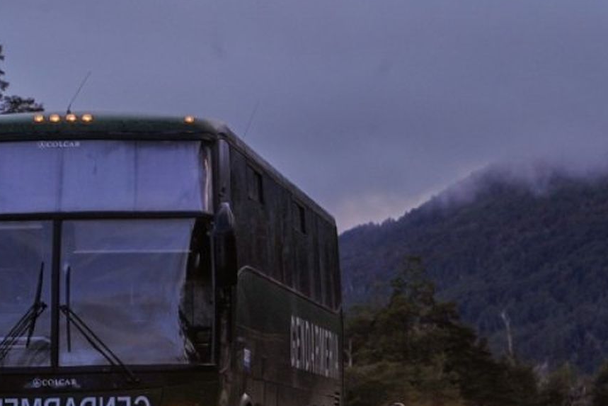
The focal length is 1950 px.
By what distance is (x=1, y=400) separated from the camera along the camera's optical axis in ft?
55.0

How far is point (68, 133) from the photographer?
17485mm

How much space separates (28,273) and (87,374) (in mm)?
1037

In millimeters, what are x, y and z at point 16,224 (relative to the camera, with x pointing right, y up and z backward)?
(-2515, -186, -17084)

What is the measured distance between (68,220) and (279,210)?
4441 millimetres

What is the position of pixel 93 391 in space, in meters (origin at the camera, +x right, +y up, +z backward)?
(-1.81, -1.62, -16.72)

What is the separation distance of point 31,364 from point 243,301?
230 cm

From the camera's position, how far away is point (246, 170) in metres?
19.1

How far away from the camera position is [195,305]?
666 inches

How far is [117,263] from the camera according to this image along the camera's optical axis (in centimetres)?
1698

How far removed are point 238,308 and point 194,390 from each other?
3.97ft

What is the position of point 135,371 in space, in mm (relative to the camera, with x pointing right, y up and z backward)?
(-1446, -1445, -16724)

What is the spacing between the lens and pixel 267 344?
19637 mm

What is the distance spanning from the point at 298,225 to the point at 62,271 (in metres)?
5.99

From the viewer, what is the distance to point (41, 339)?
16791 millimetres

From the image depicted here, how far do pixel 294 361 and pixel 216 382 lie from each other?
4706 millimetres

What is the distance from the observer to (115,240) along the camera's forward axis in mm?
17037

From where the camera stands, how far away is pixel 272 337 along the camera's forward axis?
65.6 feet

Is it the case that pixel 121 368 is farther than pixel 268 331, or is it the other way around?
pixel 268 331
